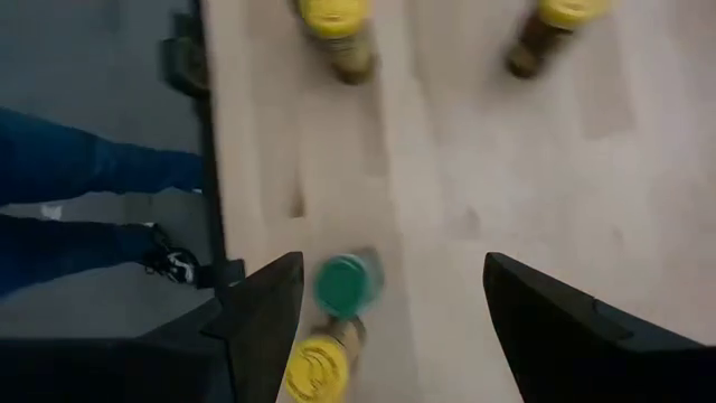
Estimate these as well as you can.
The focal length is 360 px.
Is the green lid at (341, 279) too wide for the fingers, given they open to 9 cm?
nope
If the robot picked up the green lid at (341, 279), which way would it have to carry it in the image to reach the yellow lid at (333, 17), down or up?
up
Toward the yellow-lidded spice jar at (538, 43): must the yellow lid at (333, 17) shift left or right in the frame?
right
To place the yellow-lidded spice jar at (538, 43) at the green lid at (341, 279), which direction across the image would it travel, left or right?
left
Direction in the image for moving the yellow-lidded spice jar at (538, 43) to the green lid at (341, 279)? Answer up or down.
down
